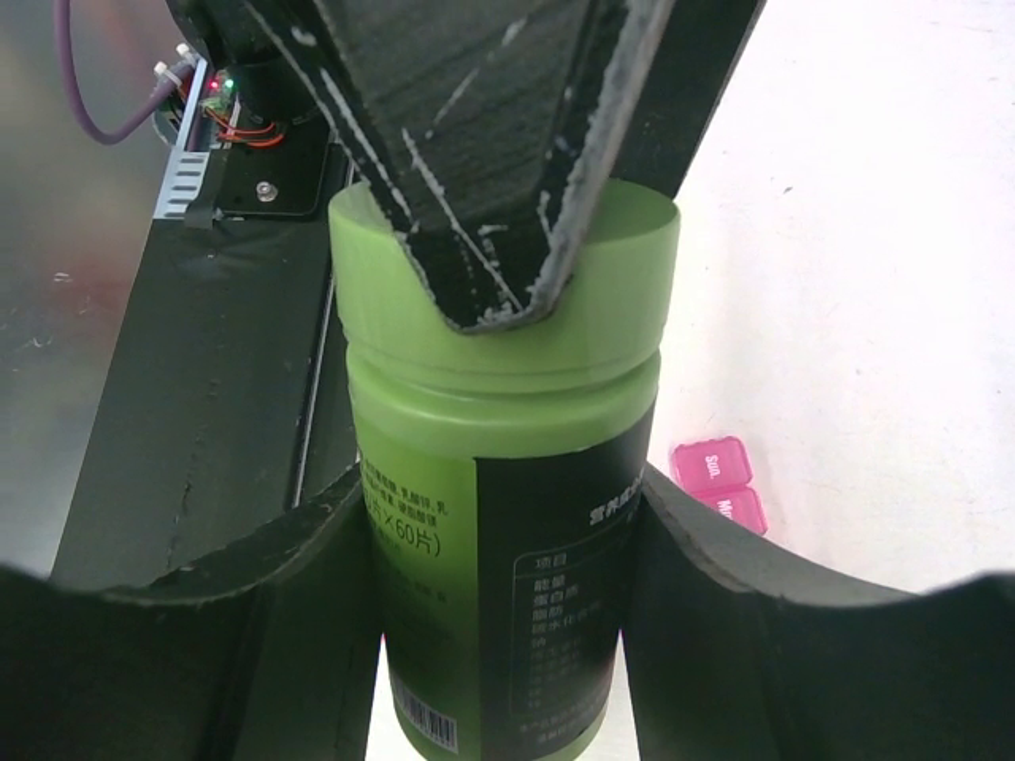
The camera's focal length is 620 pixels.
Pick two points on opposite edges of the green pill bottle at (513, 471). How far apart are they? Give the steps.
Real span ≈ 4.5 cm
Edge pixels: (362, 473), (642, 470)
Span in pixels = √((642 − 362)² + (473 − 470)²) = 280 px
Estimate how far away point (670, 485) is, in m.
0.115
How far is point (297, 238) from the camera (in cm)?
41.5
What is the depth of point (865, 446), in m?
0.364
